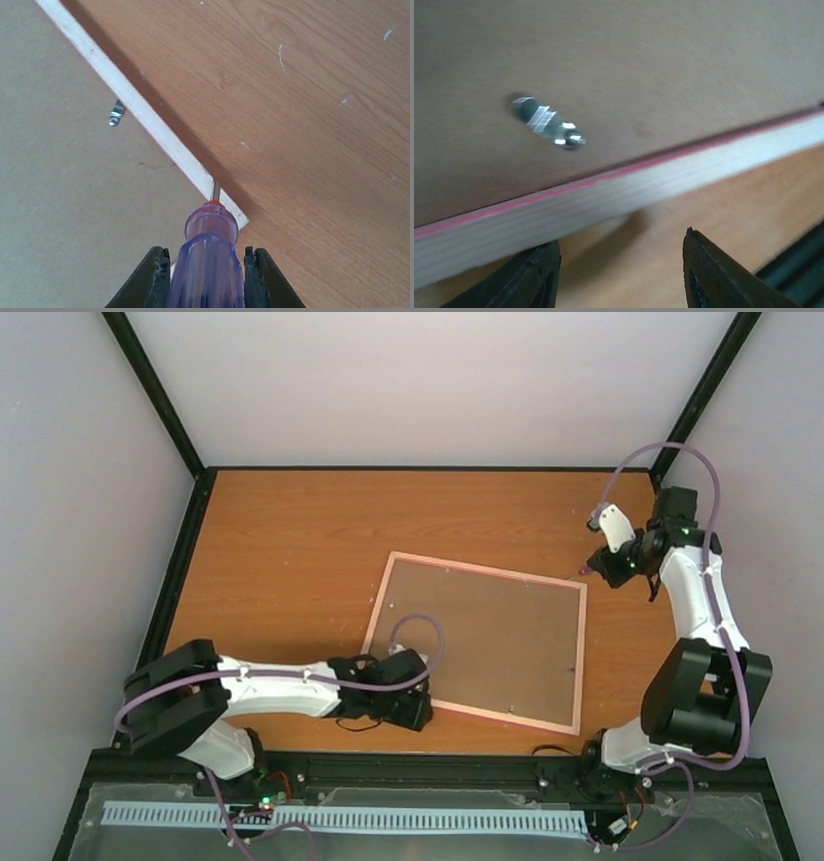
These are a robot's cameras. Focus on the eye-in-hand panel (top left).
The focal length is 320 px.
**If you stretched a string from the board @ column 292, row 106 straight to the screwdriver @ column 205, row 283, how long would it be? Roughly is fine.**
8 in

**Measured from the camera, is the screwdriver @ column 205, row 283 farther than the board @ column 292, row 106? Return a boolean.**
false

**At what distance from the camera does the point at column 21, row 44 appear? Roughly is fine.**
10 in

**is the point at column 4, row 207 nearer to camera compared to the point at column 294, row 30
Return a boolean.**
true

